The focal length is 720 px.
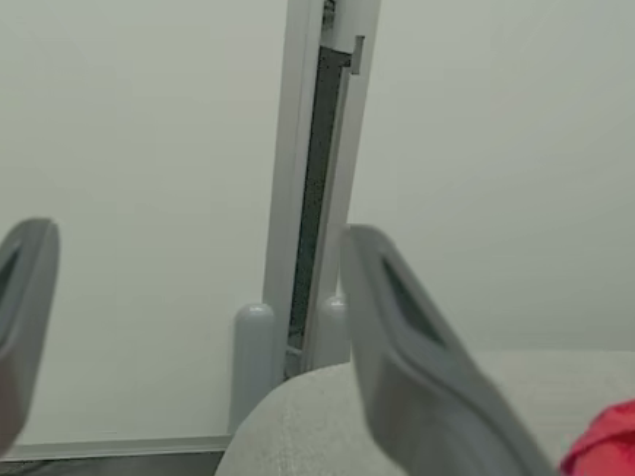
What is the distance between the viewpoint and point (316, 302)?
0.723 m

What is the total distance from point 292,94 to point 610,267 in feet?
1.306

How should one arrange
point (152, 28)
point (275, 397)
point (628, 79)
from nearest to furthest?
point (275, 397) < point (152, 28) < point (628, 79)

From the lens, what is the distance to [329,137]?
0.653 m

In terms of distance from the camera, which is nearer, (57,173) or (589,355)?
(589,355)

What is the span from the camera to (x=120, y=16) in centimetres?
54.9

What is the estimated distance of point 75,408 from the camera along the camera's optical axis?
0.696 m

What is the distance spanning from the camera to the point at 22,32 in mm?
533

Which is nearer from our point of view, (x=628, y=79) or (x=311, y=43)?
(x=311, y=43)

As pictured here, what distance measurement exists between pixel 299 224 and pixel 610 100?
309mm

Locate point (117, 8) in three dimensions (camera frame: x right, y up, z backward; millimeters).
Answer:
(-159, 183, -545)

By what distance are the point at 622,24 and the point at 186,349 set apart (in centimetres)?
50.0

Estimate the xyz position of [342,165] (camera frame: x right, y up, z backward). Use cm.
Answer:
(2.1, 6.7, -66.3)

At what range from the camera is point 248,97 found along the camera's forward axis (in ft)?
1.989

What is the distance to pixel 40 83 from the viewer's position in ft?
1.815

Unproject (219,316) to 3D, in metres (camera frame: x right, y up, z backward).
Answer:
(-0.096, -0.075, -0.694)

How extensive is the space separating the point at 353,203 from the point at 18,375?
60.9 cm

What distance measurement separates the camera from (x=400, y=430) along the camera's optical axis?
0.084m

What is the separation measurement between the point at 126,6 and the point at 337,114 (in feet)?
0.676

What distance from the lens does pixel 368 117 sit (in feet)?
2.128

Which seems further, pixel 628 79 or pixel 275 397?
pixel 628 79

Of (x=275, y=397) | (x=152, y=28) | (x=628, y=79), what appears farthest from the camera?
(x=628, y=79)

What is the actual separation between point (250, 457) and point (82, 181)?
0.997ft
